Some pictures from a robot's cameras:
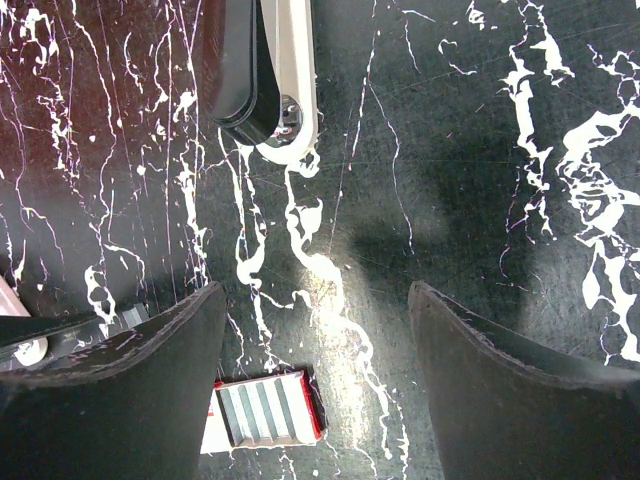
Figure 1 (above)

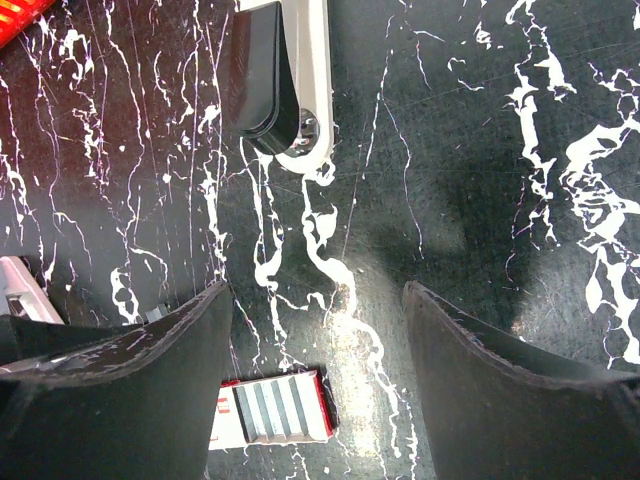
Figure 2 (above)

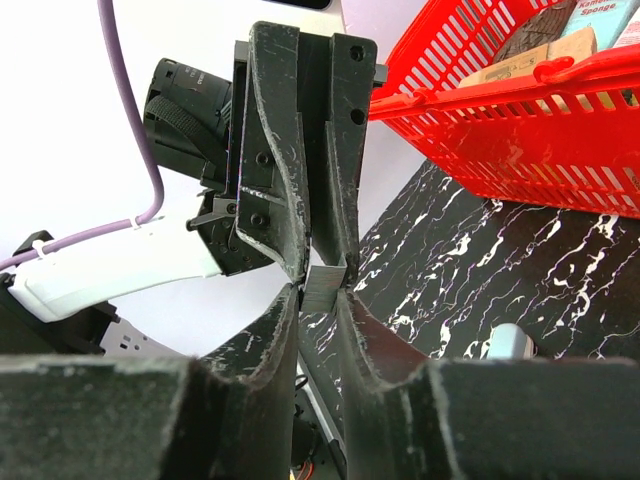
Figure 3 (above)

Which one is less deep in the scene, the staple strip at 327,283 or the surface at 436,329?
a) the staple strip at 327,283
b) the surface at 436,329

a

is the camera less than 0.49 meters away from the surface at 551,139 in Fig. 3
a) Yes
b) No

a

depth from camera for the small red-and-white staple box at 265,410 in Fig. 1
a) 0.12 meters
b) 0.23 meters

b

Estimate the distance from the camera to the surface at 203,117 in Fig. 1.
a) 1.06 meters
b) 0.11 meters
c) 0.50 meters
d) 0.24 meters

d

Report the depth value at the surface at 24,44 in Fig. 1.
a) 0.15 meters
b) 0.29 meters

b

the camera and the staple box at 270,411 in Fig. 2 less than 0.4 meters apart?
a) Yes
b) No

a

